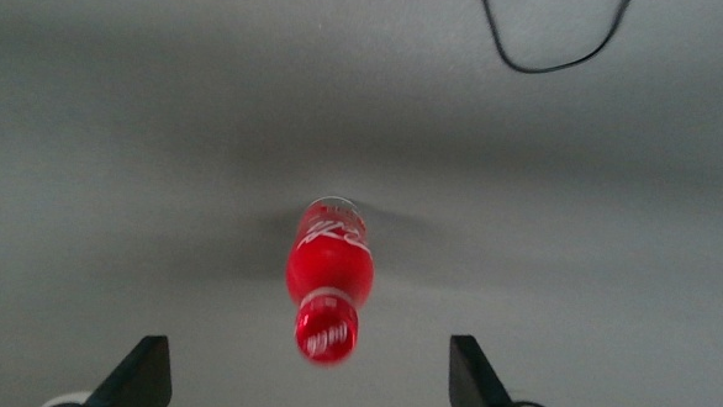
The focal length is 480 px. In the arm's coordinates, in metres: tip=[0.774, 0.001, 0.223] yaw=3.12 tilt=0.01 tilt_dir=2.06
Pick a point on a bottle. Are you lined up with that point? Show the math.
Bottle: at (330, 279)
Going straight down, the gripper lands at: (316, 255)
Gap right in the picture ~ 0.007 m
Gap up in the picture ~ -0.009 m
Picture right, in the arm's axes = (cos(yaw), sin(yaw)) = (cos(3.12), sin(3.12)) = (-1.000, 0.022)
Picture up, in the arm's axes = (-sin(yaw), cos(yaw)) = (-0.022, -1.000)
Move = gap right * picture right + gap up * picture up = 0.007 * (-1.000, 0.022) + (-0.009) * (-0.022, -1.000) = (-0.007, 0.009) m
Goal = tip + move = (0.774, 0.001) + (-0.007, 0.009) = (0.767, 0.010) m
Length of the move = sqrt((-0.007)**2 + 0.009**2) = 0.011 m
Lined up (within 0.02 m)? 0.011 < 0.02, so yes
